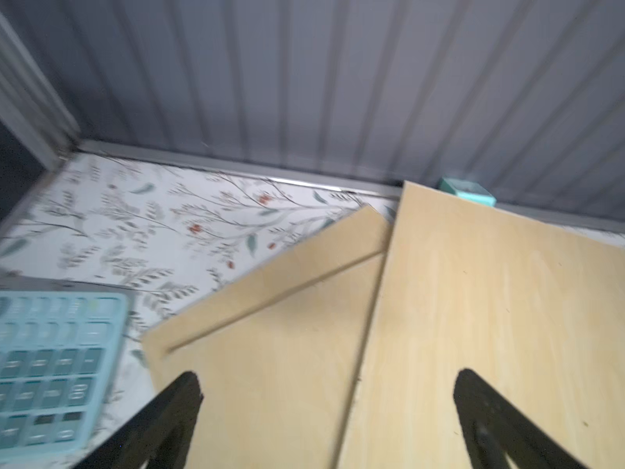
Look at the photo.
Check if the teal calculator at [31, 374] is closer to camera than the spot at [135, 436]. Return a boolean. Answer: False
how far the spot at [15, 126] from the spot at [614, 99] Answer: Around 720mm.
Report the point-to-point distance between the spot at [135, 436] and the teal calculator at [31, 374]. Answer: Roughly 252mm.
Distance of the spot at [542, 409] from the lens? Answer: That's 208mm.
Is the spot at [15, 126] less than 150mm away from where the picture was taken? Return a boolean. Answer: False
